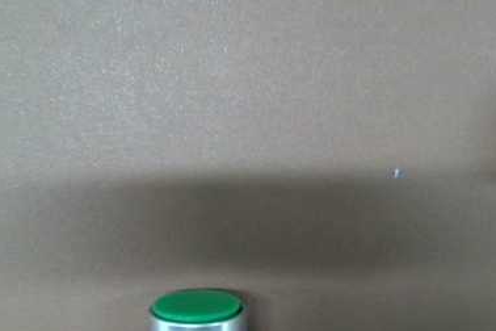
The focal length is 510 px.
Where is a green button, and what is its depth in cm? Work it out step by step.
Position in the image: (192, 305)
Endpoints: (152, 307), (240, 307)
Size in the image = 240 - 152 = 88 px
Actual size ≈ 2.5 cm
Depth = focal length * actual size / size in the image = 510 * 2.5 / 88 = 14.5 cm
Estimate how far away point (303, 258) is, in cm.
15.6
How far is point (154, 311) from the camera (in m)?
0.140
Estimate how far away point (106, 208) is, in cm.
15.2
